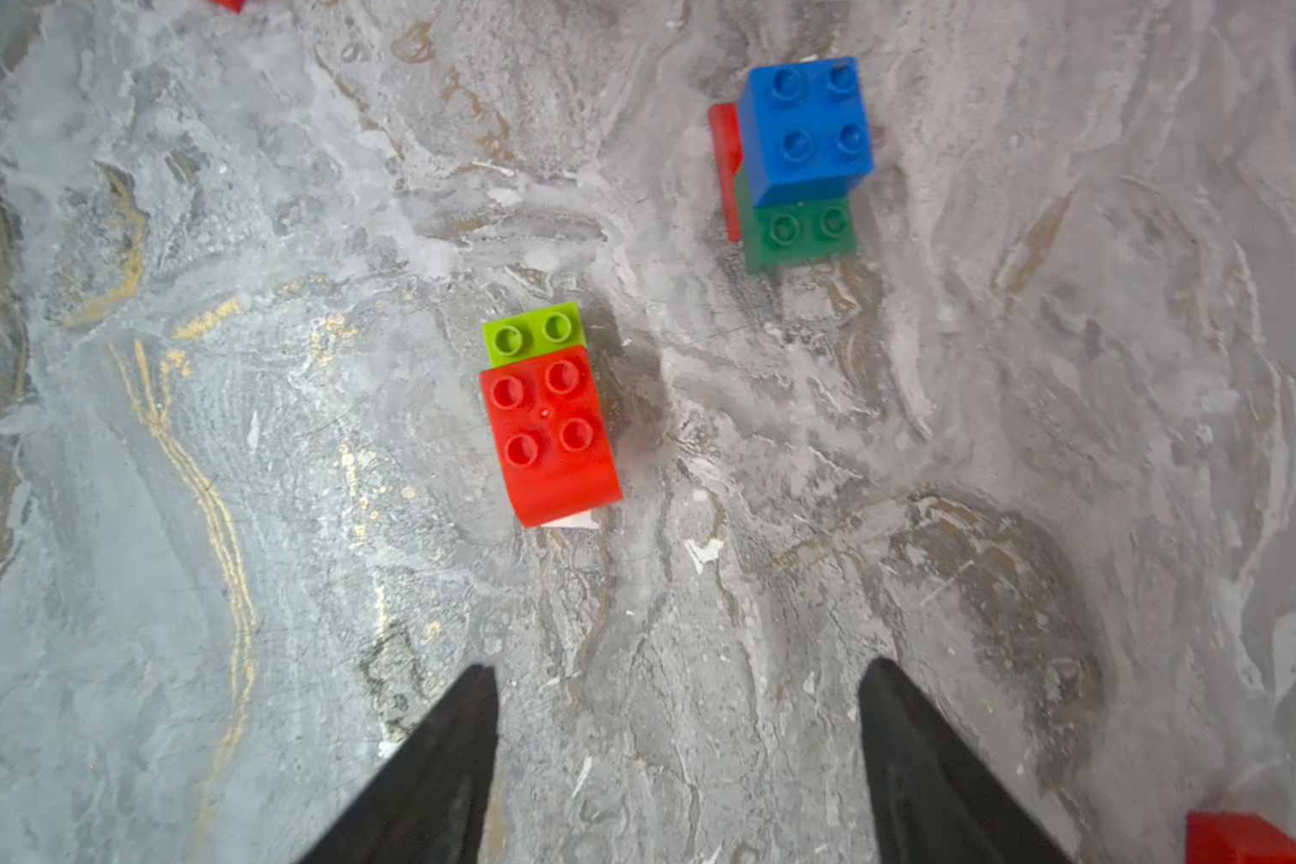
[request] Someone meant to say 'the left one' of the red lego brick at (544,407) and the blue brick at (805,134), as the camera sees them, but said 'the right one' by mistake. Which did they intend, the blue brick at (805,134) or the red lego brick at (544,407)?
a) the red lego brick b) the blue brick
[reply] a)
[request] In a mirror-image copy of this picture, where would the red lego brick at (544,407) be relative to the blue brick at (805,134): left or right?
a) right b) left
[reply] a)
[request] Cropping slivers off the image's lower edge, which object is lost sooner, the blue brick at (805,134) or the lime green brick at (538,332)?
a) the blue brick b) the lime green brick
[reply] b)
